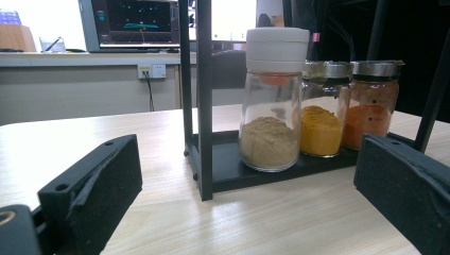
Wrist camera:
Suppose the image were accidentally flipped horizontally. Would the monitor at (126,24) then show up to the left or right of the white-capped jar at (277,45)?
A. right
B. left
Answer:
A. right
If this photo were mirrored top-to-bottom, would the monitor appear on the right or left of the white-capped jar?
A. right
B. left
Answer:
B. left
If a cord tied at the lens exactly reached the monitor, would it be too short for the white-capped jar?
A. no
B. yes
Answer:
A. no
Would the white-capped jar need a longer hook than the monitor to pull it in to the camera?
A. no
B. yes
Answer:
A. no
